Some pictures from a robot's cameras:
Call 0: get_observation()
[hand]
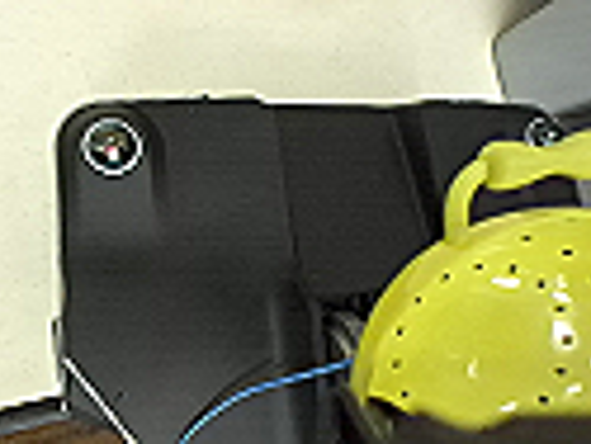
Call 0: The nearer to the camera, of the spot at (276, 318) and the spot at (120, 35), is the spot at (276, 318).
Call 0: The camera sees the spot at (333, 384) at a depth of 15in.
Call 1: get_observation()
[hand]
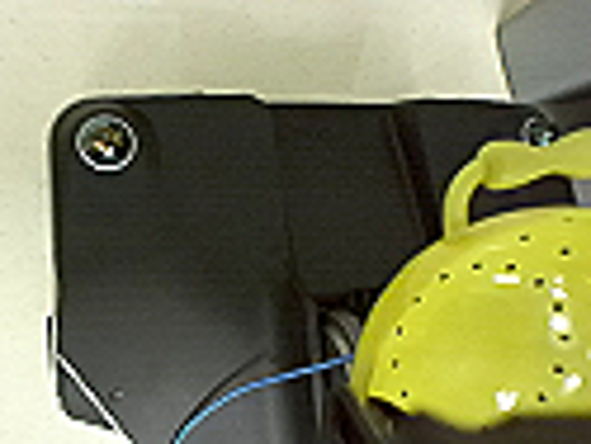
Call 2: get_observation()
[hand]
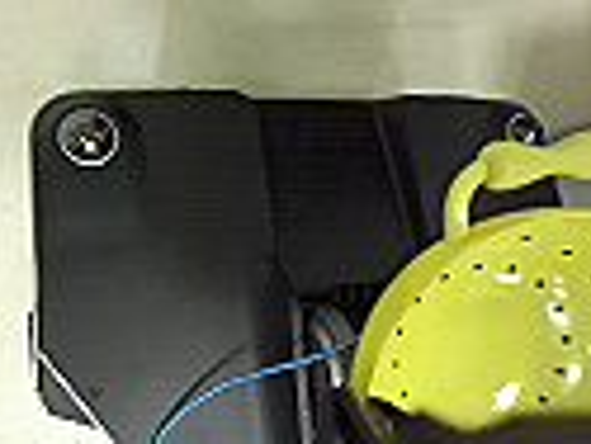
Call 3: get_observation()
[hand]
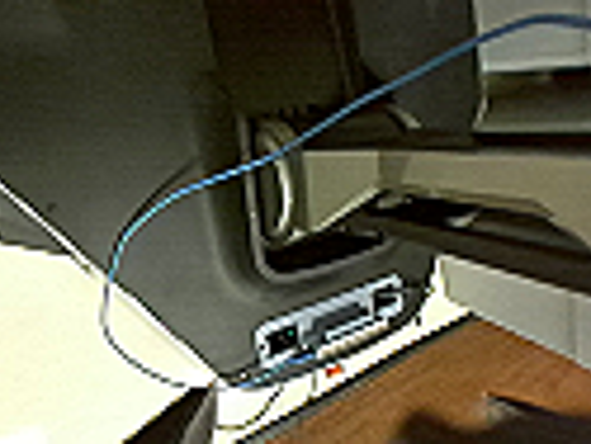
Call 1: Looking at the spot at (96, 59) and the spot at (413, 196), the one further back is the spot at (96, 59).
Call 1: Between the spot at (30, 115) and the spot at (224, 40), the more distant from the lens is the spot at (224, 40).
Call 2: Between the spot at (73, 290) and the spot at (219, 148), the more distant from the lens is the spot at (219, 148).
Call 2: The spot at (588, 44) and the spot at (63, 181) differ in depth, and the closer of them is the spot at (63, 181).
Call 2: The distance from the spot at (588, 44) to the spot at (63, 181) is 49in.
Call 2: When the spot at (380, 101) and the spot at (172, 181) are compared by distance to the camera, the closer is the spot at (172, 181).
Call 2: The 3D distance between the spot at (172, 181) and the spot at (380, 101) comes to 12in.
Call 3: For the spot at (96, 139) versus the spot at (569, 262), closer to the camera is the spot at (569, 262).
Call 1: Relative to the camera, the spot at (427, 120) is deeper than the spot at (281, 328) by 5in.
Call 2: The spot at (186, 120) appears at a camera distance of 17in.
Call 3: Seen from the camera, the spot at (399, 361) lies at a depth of 47in.
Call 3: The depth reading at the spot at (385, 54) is 22in.
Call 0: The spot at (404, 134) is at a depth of 22in.
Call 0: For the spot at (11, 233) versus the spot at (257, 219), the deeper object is the spot at (11, 233).
